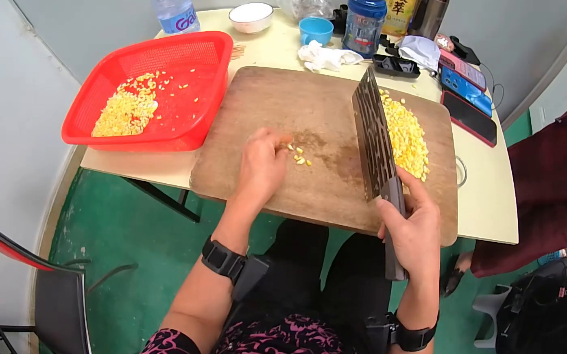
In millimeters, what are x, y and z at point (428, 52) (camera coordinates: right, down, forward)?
(369, -319, 497)

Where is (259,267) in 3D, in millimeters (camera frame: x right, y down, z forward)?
(-29, 112, 296)

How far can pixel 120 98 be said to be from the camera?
0.490m

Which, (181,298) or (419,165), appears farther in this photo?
(419,165)

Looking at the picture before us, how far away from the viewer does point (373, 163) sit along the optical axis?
0.337 m

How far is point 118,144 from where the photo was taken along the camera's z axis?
15.68 inches

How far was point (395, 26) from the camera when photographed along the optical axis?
0.538 m

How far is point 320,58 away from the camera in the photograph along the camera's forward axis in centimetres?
49.7

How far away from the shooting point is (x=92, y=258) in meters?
1.051

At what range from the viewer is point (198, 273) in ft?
1.014

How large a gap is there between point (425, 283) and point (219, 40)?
0.528m

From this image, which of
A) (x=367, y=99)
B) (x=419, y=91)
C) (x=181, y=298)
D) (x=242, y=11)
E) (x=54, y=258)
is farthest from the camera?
(x=54, y=258)

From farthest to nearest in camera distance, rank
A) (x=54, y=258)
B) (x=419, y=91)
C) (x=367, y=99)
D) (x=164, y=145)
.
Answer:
(x=54, y=258) → (x=419, y=91) → (x=164, y=145) → (x=367, y=99)

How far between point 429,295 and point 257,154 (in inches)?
10.49

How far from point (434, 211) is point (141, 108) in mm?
567

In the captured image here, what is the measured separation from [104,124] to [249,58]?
370 millimetres

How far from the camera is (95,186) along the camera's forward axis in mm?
1240

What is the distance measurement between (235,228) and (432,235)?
233 millimetres

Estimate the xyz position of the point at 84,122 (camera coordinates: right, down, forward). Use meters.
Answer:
(-0.463, -0.138, 0.442)

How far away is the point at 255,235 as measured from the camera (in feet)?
3.654

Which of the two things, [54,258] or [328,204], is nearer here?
[328,204]

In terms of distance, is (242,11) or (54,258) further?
(54,258)

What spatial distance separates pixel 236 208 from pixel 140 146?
23.1 cm
